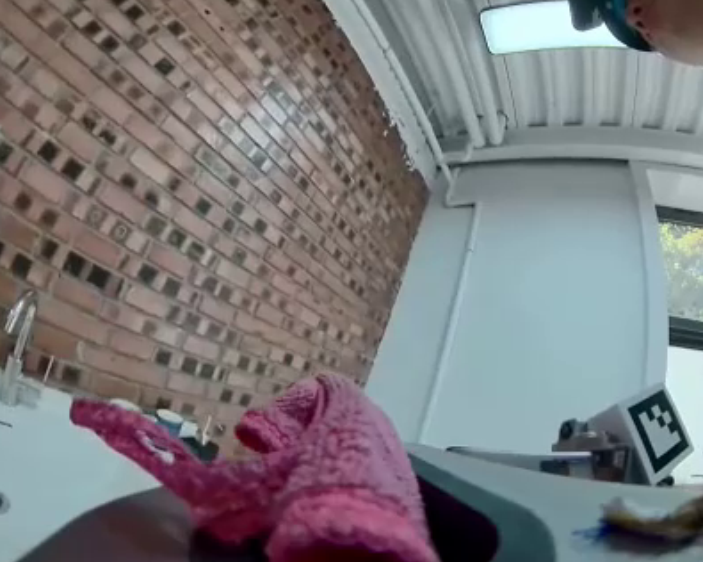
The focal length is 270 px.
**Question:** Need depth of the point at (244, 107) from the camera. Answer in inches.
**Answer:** The depth of the point at (244, 107) is 31.8 in.

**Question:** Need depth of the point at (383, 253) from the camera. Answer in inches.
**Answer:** The depth of the point at (383, 253) is 57.9 in.

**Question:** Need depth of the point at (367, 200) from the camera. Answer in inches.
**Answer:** The depth of the point at (367, 200) is 52.3 in.

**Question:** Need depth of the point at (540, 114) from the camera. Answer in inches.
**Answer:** The depth of the point at (540, 114) is 55.0 in.

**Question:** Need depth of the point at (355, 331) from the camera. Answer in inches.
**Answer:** The depth of the point at (355, 331) is 52.3 in.

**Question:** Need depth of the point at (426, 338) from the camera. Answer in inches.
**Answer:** The depth of the point at (426, 338) is 53.7 in.

